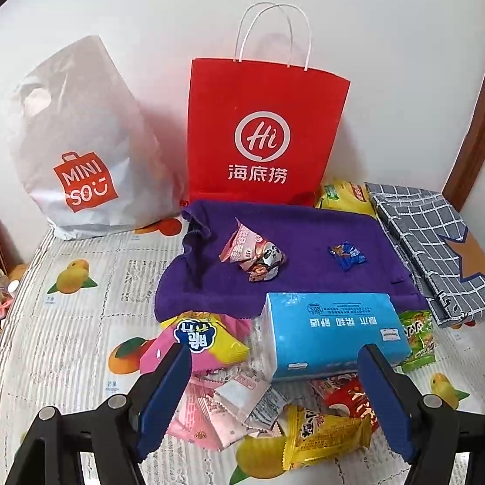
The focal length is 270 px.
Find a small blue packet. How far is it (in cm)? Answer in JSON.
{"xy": [347, 256], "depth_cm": 41.7}
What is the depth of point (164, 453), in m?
0.199
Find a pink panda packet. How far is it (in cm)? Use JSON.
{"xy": [255, 256], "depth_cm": 33.9}
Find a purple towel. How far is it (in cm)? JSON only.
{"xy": [296, 253], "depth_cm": 42.2}
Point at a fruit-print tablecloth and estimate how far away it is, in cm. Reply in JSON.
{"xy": [74, 322], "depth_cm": 26.9}
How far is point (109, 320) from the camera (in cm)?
28.4
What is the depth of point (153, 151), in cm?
35.0
